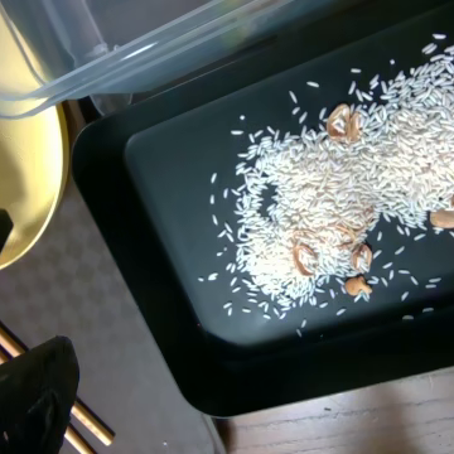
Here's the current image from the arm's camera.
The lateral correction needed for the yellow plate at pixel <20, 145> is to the left.
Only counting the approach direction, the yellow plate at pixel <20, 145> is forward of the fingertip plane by 17.9 cm.
